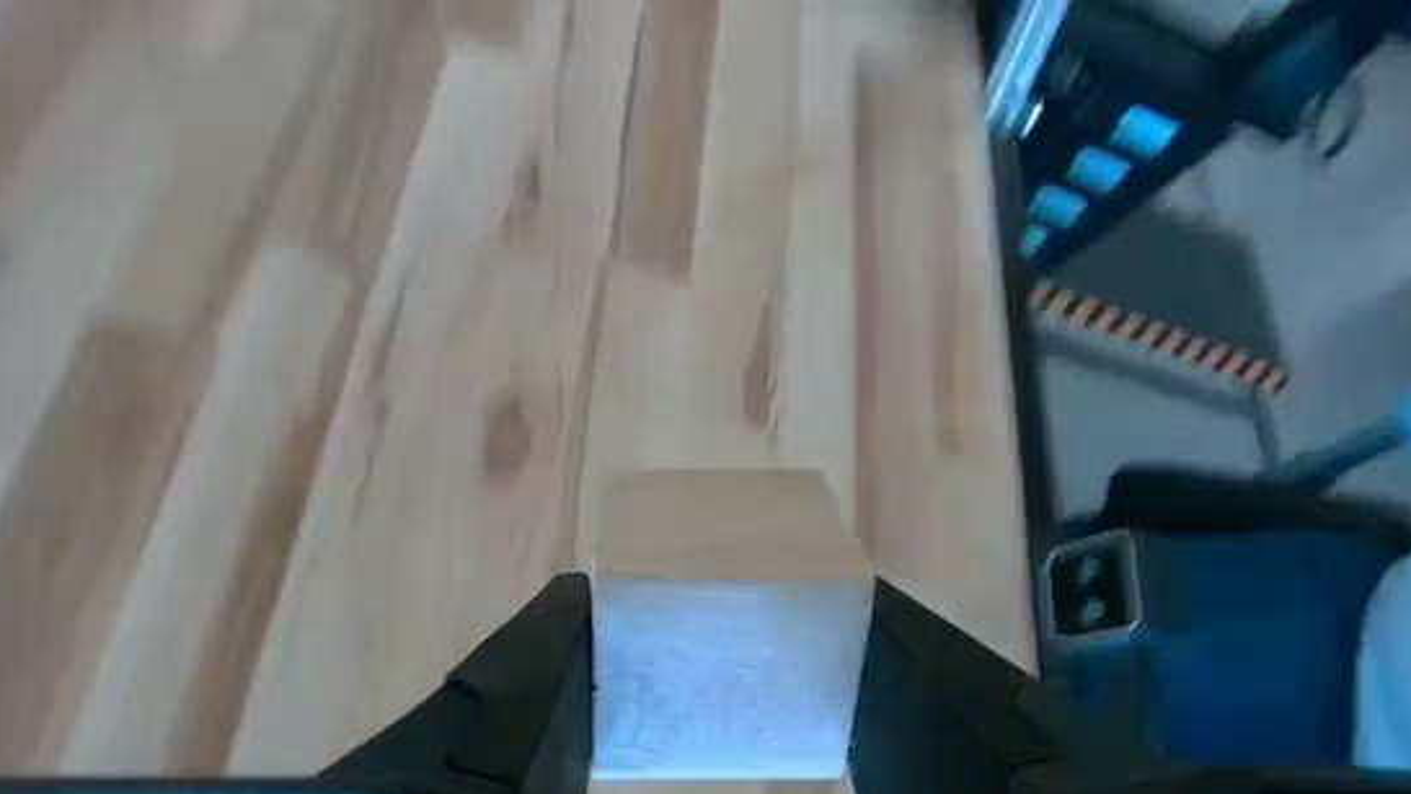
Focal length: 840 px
Would you say the pale block is wider than 7 cm?
A: Yes
B: No
Answer:
B
